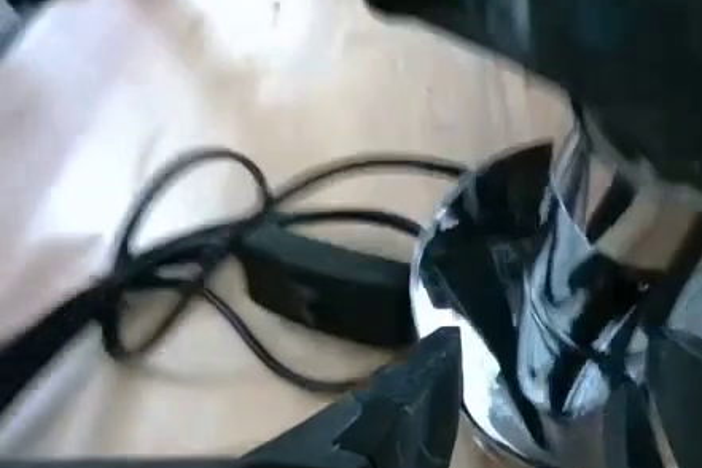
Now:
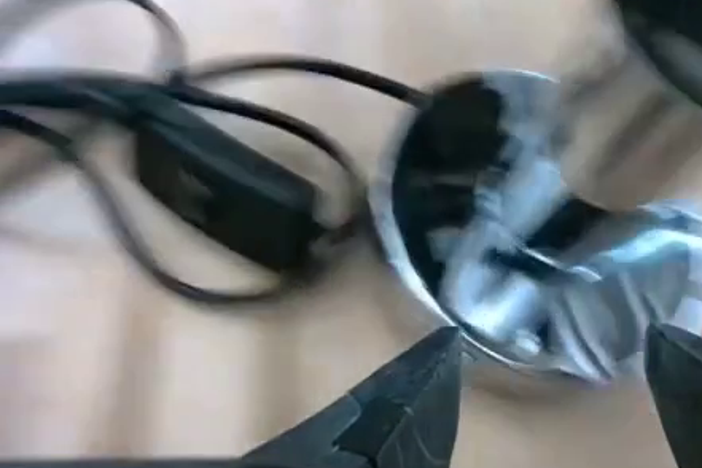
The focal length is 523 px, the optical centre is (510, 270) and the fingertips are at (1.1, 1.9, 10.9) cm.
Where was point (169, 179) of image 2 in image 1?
[275, 290]
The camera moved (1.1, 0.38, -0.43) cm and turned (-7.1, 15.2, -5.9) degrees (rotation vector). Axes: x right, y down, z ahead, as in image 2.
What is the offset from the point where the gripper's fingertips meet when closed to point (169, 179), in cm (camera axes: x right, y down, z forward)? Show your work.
In image 1: (275, 290)
Lens distortion: too large to triangulate
Depth: about 15.4 cm
Right of the camera: about -10.2 cm
Down from the camera: about -2.7 cm
Offset = (right, down, depth) - fingertips = (-10.2, -2.7, 15.4) - (1.1, 1.9, 10.9) = (-11.3, -4.6, 4.5) cm
Between the fingers? no
